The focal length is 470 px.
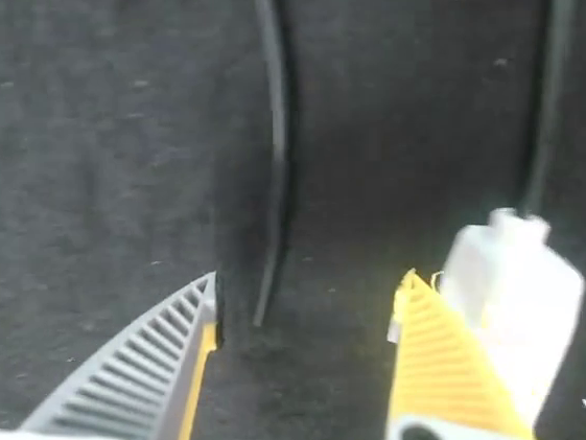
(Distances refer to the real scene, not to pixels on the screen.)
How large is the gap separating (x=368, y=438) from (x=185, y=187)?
98mm

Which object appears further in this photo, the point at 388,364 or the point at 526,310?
the point at 388,364

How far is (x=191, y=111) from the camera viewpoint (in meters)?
0.12

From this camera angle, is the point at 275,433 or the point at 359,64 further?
the point at 275,433

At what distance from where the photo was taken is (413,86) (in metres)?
0.12

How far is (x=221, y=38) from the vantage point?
0.11 meters

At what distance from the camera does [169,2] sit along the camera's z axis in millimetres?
107

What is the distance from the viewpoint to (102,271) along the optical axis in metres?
0.13

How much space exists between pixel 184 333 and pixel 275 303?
0.117ft

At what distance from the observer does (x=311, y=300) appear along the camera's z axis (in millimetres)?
135

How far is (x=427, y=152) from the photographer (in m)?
0.12

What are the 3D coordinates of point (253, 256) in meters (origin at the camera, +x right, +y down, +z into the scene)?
(-0.011, 0.010, 0.129)

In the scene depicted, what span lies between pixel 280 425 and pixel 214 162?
3.39 inches

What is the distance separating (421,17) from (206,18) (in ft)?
0.16

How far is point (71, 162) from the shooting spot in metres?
0.12

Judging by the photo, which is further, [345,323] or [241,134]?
[345,323]

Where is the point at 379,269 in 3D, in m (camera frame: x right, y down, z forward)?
(0.024, 0.014, 0.132)

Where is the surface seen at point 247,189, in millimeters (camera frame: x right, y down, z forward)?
(-12, -8, 122)

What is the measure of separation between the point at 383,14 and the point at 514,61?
0.03 m

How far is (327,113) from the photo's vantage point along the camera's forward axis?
0.385 ft
